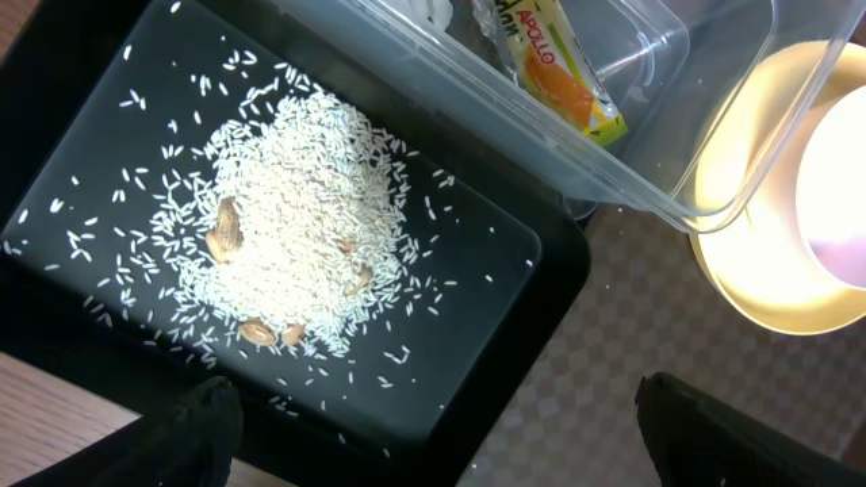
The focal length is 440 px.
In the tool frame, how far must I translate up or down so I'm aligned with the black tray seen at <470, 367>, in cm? down: 11.3 centimeters
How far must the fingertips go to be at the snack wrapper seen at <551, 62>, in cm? 20.7 centimeters
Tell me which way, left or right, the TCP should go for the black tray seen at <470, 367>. right
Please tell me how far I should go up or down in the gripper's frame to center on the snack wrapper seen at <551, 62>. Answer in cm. up: 5.6 centimeters
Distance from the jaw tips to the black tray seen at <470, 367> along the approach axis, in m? 0.137 meters
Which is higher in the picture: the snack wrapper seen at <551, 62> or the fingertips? the snack wrapper seen at <551, 62>
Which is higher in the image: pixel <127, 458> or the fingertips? the fingertips
